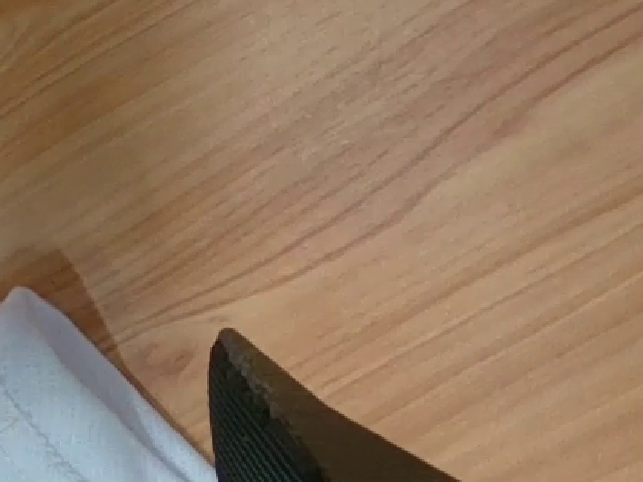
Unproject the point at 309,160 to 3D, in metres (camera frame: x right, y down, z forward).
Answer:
(-0.003, -0.013, 0.170)

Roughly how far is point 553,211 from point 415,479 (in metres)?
0.095

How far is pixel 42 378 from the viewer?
0.567 feet

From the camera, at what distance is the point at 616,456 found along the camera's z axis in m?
0.206

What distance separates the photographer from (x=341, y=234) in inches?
6.93

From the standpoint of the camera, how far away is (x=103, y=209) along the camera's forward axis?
6.47 inches

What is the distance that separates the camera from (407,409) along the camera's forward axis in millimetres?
193

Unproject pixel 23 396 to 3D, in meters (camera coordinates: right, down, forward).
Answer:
(-0.054, 0.028, 0.173)

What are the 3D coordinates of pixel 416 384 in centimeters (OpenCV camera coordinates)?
(1.6, 2.6, 19.1)

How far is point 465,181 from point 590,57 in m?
0.027

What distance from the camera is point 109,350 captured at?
0.573 feet

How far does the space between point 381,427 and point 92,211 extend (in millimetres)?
69

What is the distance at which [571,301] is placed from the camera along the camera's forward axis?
0.191 m

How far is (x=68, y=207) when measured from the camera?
0.163 m

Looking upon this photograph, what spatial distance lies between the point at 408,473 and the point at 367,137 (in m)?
0.083

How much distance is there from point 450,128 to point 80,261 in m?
0.066

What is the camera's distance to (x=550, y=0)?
0.553ft
